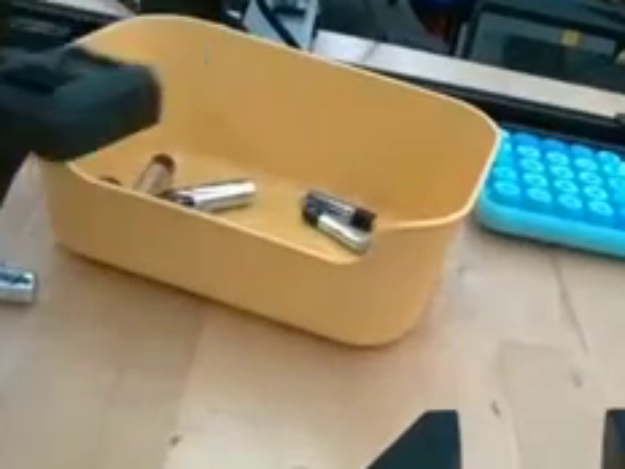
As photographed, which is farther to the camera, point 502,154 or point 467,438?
point 502,154

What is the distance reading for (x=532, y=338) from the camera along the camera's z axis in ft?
1.402

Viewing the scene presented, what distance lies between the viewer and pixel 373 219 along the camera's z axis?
485 mm

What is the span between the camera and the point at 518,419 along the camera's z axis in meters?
0.375

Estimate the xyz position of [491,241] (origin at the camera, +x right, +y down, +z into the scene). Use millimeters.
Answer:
(106, 4, 502)

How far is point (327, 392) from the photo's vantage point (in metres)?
0.374

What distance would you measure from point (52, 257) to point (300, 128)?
5.93 inches

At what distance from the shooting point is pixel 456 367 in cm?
39.8

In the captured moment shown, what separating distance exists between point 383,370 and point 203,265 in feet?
0.305

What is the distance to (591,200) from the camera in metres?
0.509

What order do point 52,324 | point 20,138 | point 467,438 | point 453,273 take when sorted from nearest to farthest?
point 20,138, point 467,438, point 52,324, point 453,273

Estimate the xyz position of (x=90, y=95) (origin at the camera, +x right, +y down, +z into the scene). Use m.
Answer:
(-0.069, -0.044, 0.297)

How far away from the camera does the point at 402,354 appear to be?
40.3cm

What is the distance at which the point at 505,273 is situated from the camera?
47.5 centimetres

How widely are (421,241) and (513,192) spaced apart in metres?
0.159

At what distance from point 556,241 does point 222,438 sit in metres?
0.249

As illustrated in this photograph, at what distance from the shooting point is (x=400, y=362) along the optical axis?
396 millimetres

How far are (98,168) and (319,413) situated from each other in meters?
0.188

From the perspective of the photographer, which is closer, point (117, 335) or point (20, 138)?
point (20, 138)

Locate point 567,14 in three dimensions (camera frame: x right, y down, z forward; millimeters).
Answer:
(663, -567, 2211)

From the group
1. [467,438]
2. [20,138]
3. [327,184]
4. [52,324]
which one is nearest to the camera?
[20,138]

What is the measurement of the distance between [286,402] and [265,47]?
0.209 meters
